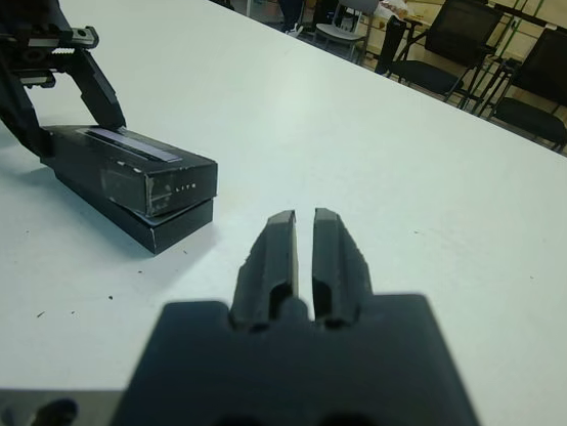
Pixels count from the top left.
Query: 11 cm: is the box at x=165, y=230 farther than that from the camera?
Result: Yes.
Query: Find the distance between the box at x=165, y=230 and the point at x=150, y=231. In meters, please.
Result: Approximately 0.009 m.
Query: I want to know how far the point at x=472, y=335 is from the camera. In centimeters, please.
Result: Approximately 19.3 cm.
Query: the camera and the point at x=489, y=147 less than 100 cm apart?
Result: Yes.
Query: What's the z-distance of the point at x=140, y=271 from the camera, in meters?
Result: Approximately 0.188 m.
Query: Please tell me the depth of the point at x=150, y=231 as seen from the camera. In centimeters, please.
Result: Approximately 19.0 cm.
